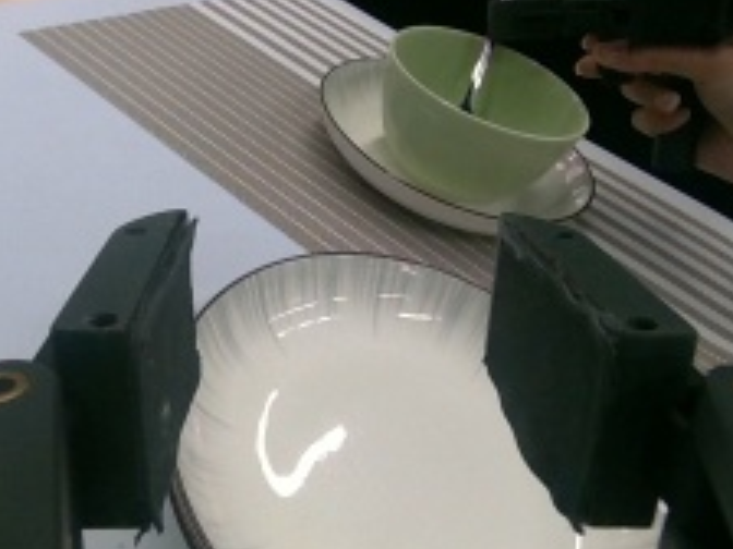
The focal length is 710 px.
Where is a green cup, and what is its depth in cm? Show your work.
Position in the image: (472, 155)
Edges: (385, 87), (561, 157)
Size in the image = sqrt((561 - 385)**2 + (157 - 87)**2) = 189 px
Physical size ~ 10.2 cm
Distance = focal length * physical size / size in the image = 710 * 10.2 / 189 = 38.3 cm
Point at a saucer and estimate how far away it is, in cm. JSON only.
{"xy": [554, 197], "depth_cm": 43.1}
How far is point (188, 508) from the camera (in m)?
0.198
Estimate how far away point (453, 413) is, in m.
0.291
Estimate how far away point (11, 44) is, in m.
0.434
